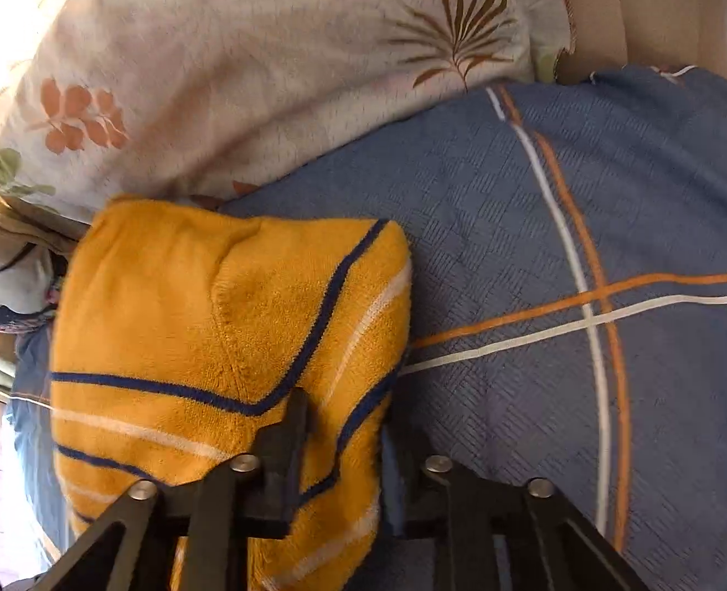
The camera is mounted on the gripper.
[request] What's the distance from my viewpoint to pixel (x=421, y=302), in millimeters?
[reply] 142 mm
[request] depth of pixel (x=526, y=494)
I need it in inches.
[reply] 3 in
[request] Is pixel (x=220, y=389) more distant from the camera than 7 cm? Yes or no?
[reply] Yes
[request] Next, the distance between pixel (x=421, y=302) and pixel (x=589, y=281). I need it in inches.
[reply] 3 in
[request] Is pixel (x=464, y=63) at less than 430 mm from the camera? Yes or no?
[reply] Yes
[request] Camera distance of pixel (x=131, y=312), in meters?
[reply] 0.14 m
